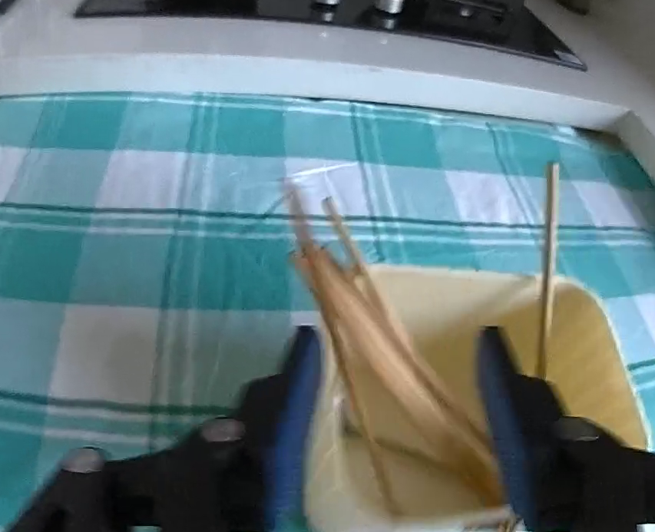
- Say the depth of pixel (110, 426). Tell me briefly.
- 27.8 cm from the camera.
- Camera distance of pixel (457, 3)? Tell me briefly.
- That's 64.6 cm.
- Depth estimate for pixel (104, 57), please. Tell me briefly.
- Maybe 43.6 cm.
